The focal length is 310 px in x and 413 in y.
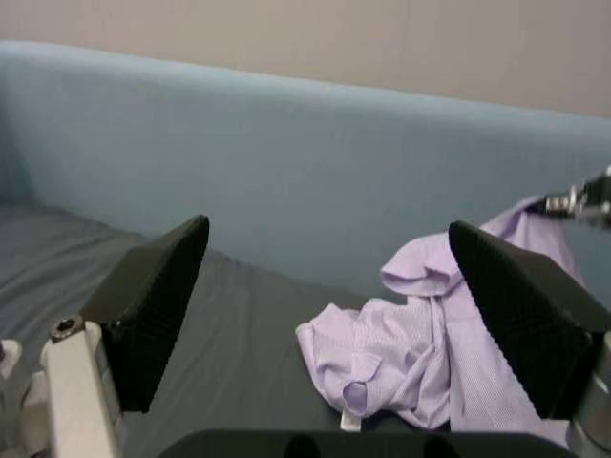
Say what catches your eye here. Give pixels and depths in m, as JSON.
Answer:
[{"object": "shirt", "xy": [431, 344], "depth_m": 0.468}]

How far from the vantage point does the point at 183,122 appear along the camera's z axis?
0.83 meters

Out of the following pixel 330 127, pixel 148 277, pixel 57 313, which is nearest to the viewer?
pixel 148 277

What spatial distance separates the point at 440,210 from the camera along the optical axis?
71.8cm

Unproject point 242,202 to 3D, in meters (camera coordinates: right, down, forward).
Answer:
(-0.164, -0.056, 0.838)

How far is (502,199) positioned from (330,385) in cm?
51.0

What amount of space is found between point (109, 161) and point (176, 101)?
27.6 cm

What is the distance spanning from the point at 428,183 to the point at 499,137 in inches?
6.31

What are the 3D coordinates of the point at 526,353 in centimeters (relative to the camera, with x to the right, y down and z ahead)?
(6.5, 2.7, 9.0)

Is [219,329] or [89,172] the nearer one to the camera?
[219,329]

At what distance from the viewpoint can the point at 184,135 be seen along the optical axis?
838 millimetres

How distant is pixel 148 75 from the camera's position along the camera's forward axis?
832mm

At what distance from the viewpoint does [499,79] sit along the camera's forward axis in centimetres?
74.3

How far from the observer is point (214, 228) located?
87.3 cm

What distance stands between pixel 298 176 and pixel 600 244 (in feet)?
2.19

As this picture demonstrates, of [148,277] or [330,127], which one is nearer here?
[148,277]

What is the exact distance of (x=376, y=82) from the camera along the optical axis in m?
0.82

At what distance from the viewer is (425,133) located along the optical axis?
0.70 metres
